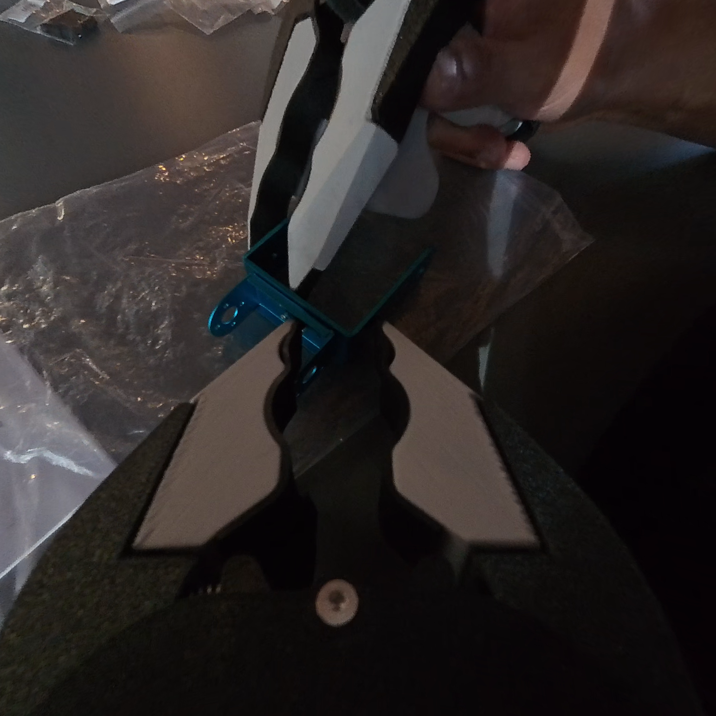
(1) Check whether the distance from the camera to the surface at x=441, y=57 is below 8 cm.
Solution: no
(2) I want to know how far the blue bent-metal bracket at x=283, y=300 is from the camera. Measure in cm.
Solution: 14.4 cm
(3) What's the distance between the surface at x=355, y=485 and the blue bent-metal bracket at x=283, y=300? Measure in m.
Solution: 0.075 m
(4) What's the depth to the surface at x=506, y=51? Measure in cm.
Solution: 14.9 cm
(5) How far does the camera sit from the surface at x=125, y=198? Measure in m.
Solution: 0.184 m
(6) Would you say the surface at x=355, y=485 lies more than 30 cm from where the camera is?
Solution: no
